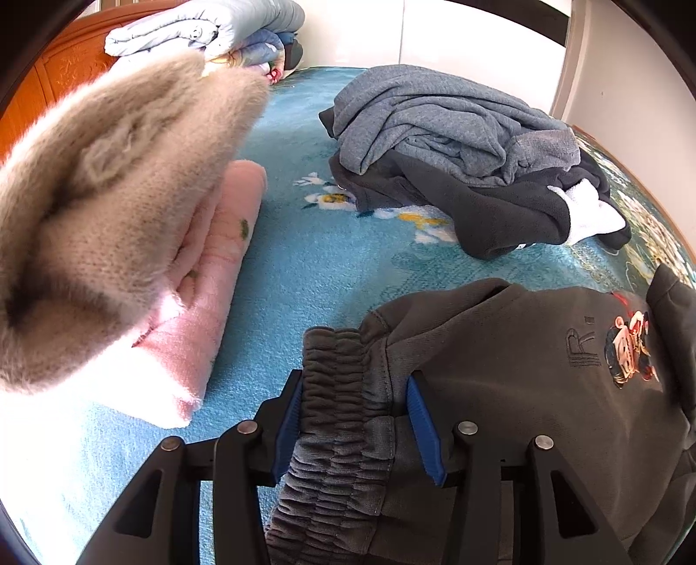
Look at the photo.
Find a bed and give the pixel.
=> (305,261)
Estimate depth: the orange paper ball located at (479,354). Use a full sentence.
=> I can't see the orange paper ball here.
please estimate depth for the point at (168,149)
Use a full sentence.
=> The distance between the camera and the point at (168,149) comes out to 0.064m.
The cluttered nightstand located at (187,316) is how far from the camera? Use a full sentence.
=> I can't see the cluttered nightstand here.
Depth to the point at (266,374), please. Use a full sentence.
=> The point at (266,374) sits 0.147m from the camera.
